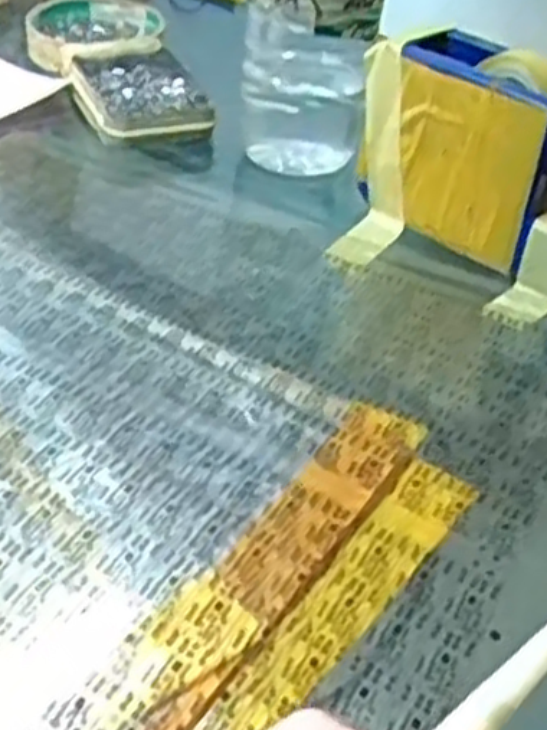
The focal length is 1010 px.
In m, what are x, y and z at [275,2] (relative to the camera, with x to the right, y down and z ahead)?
(0.001, -0.169, 0.460)

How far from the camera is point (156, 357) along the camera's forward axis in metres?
0.370

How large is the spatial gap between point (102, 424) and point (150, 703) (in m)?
0.103

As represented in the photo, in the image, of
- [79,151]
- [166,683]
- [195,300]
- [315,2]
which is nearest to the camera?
[166,683]

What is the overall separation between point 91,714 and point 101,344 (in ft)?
0.491

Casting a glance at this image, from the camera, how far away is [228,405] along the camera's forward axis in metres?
0.353

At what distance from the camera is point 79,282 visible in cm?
40.4

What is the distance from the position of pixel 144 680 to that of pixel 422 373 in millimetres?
163

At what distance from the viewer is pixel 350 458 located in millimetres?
338

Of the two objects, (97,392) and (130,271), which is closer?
(97,392)

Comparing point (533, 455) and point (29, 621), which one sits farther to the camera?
point (533, 455)

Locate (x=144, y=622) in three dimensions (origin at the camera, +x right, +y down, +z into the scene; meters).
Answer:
(-0.035, 0.069, 0.280)

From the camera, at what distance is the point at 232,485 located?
0.323m

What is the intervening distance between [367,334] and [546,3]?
0.329 meters

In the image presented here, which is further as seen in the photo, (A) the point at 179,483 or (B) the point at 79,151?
(B) the point at 79,151

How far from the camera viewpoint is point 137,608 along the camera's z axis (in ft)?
0.928

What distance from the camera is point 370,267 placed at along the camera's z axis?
0.448m

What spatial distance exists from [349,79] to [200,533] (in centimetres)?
28.4

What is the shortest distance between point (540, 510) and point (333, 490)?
67mm

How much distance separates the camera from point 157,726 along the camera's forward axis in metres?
0.260

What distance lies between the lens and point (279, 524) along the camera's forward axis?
0.311 m

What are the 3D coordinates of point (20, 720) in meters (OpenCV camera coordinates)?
(-0.062, 0.087, 0.254)

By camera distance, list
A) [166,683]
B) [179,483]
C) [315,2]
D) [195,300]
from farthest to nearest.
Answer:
[315,2] → [195,300] → [179,483] → [166,683]
